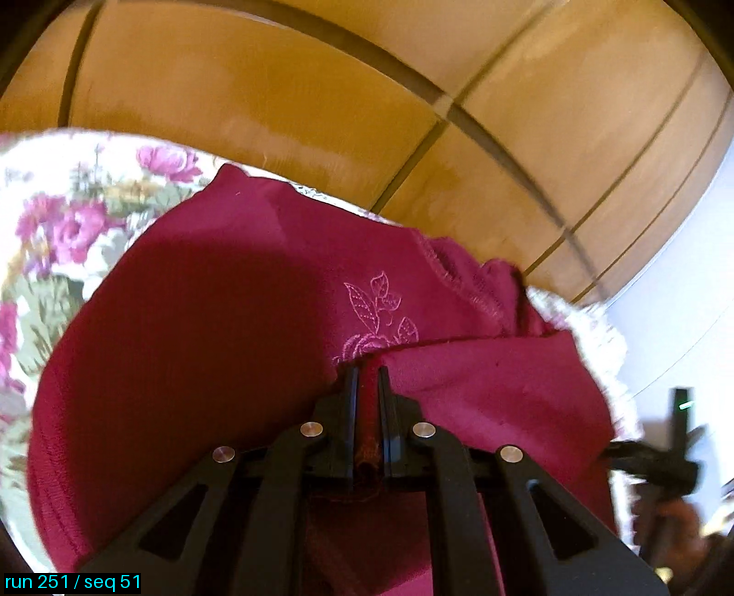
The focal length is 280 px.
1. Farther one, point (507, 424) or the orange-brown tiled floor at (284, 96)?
the orange-brown tiled floor at (284, 96)
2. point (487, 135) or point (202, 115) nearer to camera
point (202, 115)
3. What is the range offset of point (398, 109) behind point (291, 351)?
approx. 128 mm
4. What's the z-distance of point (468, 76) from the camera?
approx. 206 mm
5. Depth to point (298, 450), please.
approx. 67 mm
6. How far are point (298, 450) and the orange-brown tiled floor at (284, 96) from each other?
approx. 268 mm
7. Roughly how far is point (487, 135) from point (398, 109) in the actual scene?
approx. 116 mm
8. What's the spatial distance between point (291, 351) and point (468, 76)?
approx. 305 mm
